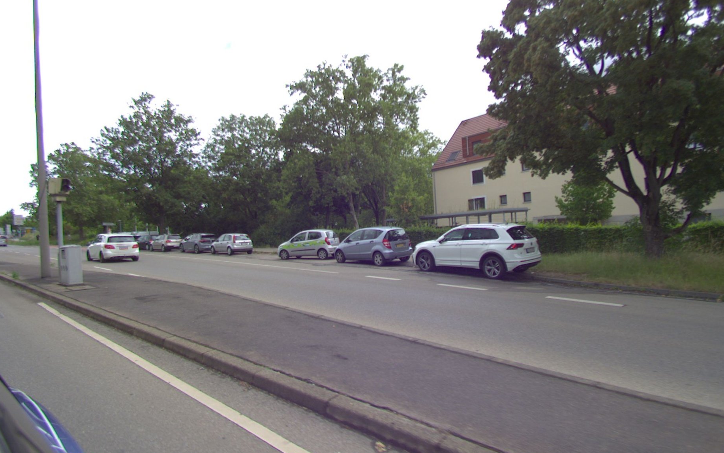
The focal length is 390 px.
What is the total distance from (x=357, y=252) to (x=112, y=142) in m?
34.4

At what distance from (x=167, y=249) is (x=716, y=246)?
35667 mm

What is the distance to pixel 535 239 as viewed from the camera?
1239 centimetres

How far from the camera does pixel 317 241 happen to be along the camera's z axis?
2085 cm

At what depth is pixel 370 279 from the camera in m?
12.9

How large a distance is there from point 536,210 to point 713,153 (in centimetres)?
2483

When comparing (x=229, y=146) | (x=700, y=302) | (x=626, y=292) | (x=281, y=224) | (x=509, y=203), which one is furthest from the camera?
(x=229, y=146)

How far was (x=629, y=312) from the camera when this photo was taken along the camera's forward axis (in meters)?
7.40

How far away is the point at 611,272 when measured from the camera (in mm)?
11901

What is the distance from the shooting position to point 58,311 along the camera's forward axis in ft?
26.7

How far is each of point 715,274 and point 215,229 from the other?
152 feet

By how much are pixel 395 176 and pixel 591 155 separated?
28.8m

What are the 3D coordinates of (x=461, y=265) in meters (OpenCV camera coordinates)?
(3.27, 1.25, 13.00)

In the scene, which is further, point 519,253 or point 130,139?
point 130,139

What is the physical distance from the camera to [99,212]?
68.8 meters

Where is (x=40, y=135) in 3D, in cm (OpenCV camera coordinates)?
(-1013, -278, 1235)

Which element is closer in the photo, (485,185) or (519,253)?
(519,253)

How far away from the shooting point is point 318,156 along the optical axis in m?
38.4

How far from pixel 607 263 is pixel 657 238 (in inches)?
64.1

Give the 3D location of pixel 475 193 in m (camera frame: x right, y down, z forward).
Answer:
(11.57, -3.33, 40.27)

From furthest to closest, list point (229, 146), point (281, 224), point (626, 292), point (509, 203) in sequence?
point (229, 146), point (281, 224), point (509, 203), point (626, 292)

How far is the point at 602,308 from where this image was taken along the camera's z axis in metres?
7.73

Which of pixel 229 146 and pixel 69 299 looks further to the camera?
pixel 229 146
